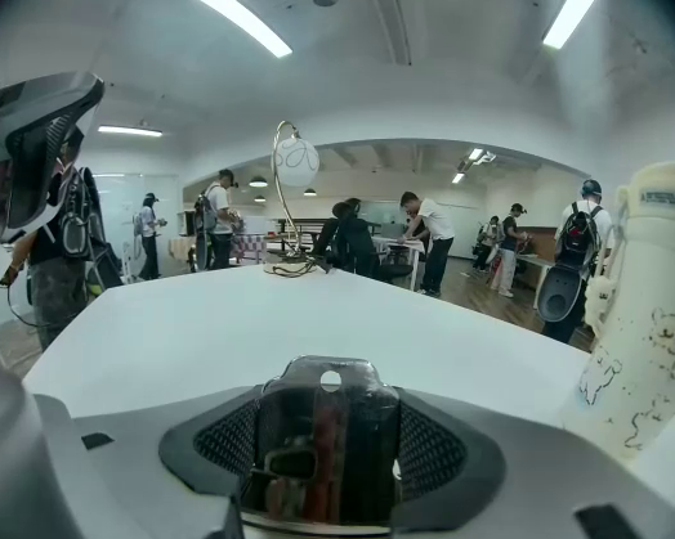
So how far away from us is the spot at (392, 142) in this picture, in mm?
2354 millimeters
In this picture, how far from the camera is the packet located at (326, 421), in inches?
2.8 inches
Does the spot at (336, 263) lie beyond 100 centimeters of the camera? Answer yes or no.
yes
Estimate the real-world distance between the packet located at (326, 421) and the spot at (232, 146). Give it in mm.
4357 millimeters
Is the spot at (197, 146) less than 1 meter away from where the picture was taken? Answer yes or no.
no
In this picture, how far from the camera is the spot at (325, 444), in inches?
2.7 inches
